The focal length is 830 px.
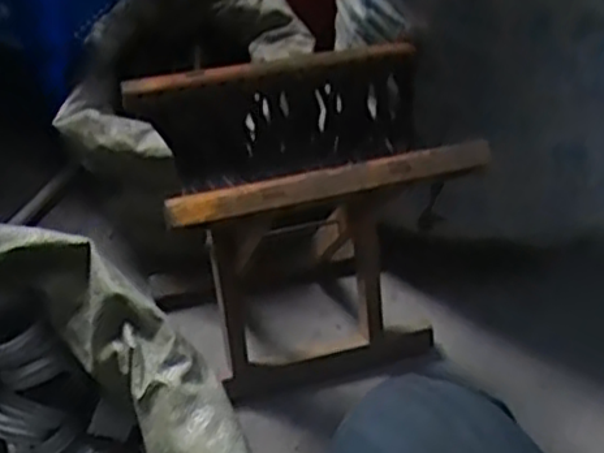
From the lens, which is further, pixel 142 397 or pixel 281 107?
pixel 281 107

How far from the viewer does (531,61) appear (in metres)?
0.941

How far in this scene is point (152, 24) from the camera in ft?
4.180

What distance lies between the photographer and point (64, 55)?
122.0 cm

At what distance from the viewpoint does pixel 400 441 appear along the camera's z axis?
45.7 cm

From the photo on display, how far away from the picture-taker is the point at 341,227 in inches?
39.51

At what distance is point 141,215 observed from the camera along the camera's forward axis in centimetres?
109.7

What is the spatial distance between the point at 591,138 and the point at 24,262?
2.323 feet

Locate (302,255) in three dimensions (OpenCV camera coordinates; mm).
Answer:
(1, 40, 1146)

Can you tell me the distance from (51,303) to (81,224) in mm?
556

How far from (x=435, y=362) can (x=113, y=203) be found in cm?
47.1

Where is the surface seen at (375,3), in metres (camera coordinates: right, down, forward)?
(0.087, -0.264, 0.980)

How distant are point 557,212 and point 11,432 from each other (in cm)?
76.0

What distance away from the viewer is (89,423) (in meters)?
0.668

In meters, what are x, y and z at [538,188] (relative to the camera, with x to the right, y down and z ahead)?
(0.305, -0.050, 1.071)

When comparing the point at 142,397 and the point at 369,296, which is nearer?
the point at 142,397

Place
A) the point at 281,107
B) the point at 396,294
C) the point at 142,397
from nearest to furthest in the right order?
1. the point at 142,397
2. the point at 281,107
3. the point at 396,294

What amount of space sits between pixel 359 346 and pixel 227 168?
298 millimetres

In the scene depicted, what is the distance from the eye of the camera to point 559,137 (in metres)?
1.005

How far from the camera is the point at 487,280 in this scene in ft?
4.007

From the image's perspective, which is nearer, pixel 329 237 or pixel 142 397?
pixel 142 397

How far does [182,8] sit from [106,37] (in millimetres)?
131

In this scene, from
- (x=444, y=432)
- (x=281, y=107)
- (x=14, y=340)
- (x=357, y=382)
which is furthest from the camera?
(x=357, y=382)
